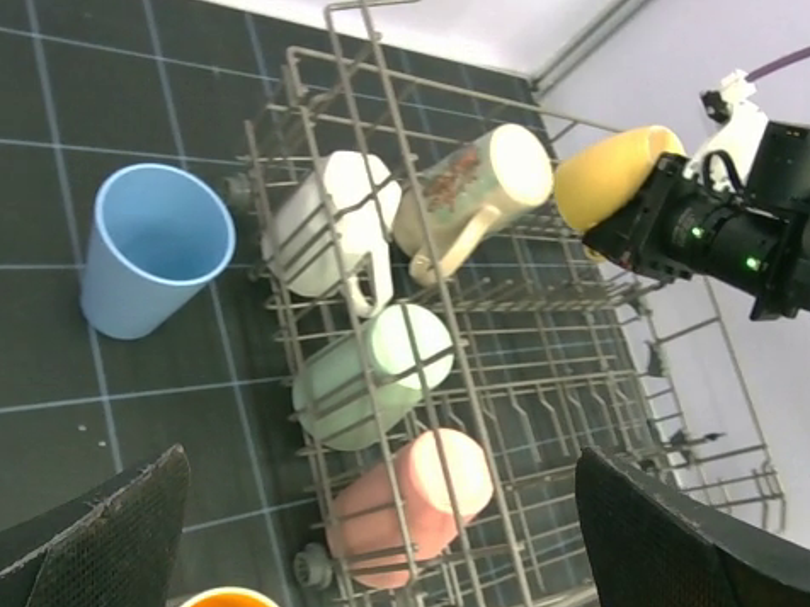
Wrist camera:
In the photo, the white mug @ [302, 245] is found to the left of the gripper.
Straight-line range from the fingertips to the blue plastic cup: 40.0 centimetres.
